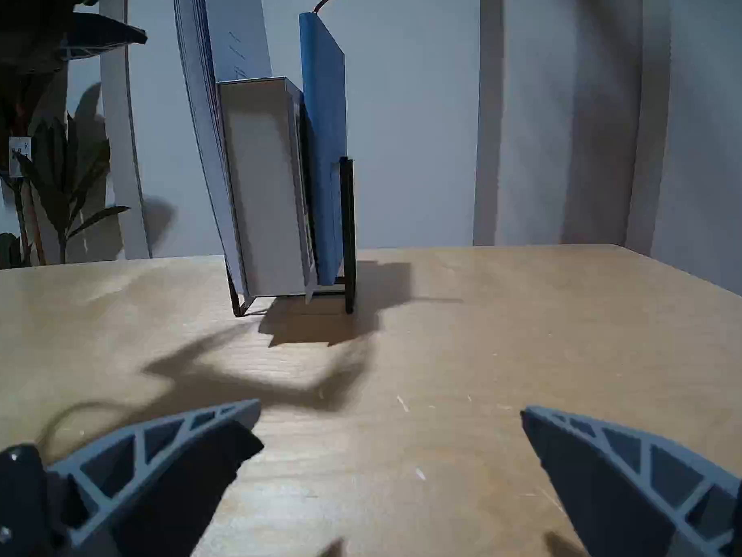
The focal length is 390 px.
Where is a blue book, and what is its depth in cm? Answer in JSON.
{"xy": [319, 51], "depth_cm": 27.4}
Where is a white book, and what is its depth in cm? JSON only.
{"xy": [258, 109], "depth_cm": 23.9}
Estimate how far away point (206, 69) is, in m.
0.23
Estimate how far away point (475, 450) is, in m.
0.20
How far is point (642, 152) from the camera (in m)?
1.55
